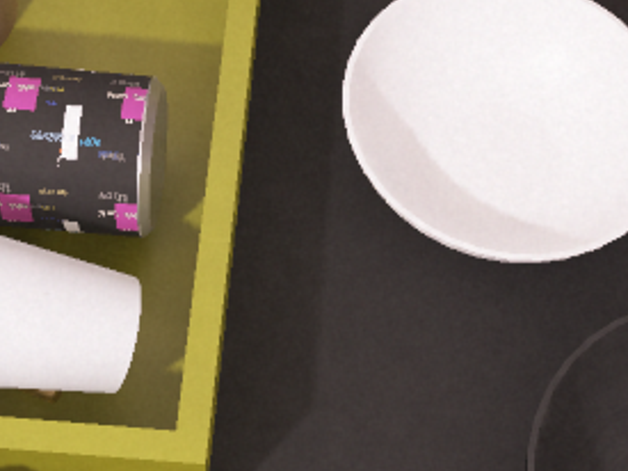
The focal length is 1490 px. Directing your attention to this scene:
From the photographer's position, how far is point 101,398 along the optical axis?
2.234 ft

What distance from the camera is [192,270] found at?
71.6cm

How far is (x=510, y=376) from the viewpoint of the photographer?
704 millimetres

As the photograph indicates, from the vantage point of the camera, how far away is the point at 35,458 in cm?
59.9

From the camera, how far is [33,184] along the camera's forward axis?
26.12 inches

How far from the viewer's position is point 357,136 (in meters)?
0.714
